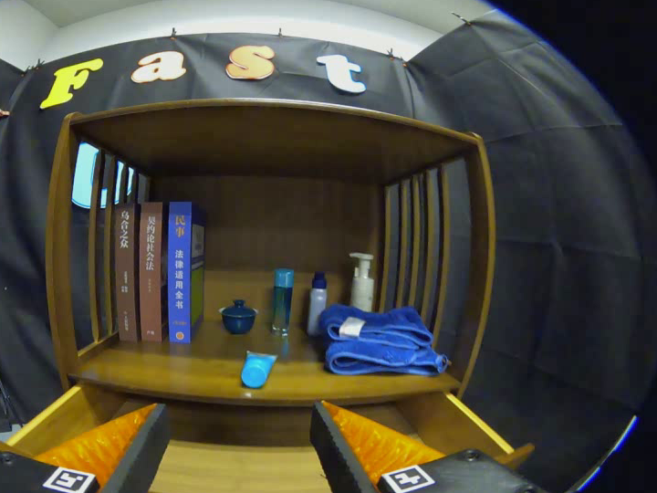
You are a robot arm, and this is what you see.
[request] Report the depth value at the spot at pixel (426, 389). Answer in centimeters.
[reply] Roughly 34.7 centimeters.
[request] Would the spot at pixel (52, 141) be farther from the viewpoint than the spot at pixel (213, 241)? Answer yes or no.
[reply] Yes.
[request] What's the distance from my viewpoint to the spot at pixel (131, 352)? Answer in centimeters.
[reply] Roughly 35.9 centimeters.
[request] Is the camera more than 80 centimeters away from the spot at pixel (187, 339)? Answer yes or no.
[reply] No.
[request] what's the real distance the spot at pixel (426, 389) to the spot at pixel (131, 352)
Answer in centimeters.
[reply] Roughly 44.4 centimeters.
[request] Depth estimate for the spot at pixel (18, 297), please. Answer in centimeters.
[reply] Roughly 73.1 centimeters.
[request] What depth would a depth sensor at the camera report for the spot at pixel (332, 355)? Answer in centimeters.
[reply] Roughly 38.7 centimeters.
